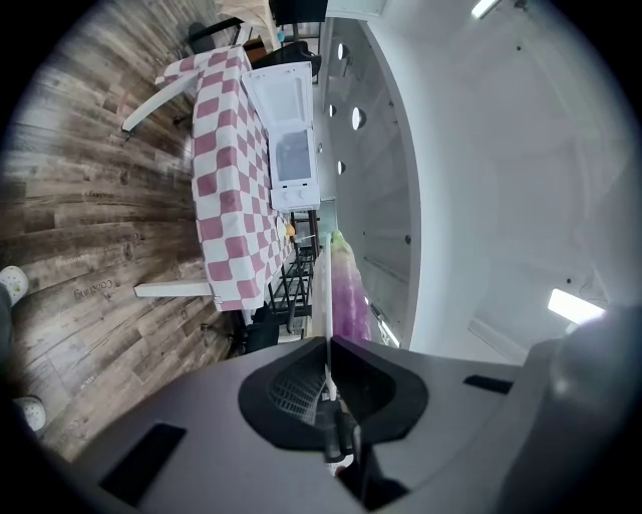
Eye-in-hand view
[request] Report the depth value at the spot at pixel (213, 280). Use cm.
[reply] 43.5 centimeters
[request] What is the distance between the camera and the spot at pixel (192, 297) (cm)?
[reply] 91.5 centimeters
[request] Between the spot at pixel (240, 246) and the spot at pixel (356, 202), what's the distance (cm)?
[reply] 567.1 centimeters
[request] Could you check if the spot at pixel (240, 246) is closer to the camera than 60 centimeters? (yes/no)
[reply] Yes
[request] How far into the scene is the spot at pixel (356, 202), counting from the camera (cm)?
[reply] 544.2 centimeters
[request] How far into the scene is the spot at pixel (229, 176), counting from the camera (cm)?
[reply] 36.3 centimeters
